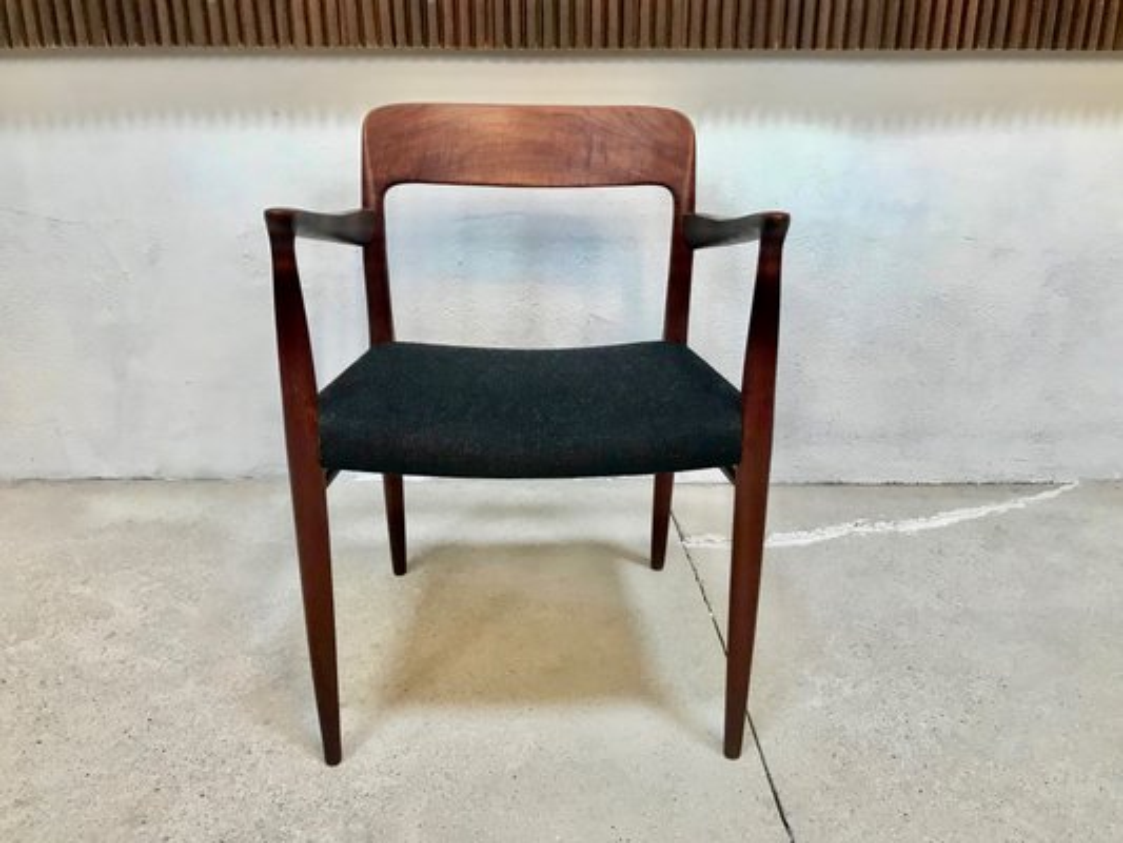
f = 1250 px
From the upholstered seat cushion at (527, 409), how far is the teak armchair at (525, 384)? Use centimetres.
The distance is about 8.2 cm.
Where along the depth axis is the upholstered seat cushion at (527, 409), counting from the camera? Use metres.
Looks like 1.373 m.
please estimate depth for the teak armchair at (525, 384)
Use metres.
Roughly 1.450 m.
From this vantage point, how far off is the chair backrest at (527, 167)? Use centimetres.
About 163.4 cm from the camera.
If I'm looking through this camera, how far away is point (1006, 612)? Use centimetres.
Approximately 171.9 cm.
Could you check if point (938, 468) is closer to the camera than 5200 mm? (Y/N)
Y.
